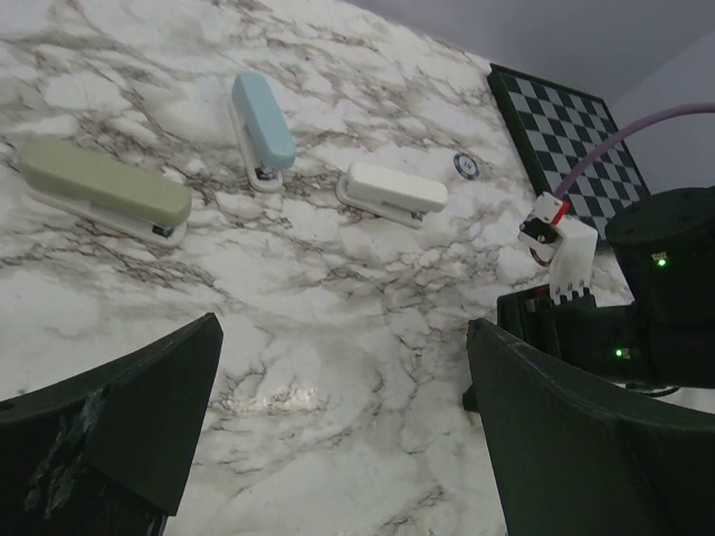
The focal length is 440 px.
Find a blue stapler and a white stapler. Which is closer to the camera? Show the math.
Blue stapler: at (266, 145), depth ≈ 35.4 cm
White stapler: at (398, 195), depth ≈ 41.6 cm
Comparison: 35.4 < 41.6
Answer: blue stapler
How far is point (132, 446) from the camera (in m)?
0.093
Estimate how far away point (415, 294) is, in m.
0.430
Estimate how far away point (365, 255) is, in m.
0.420
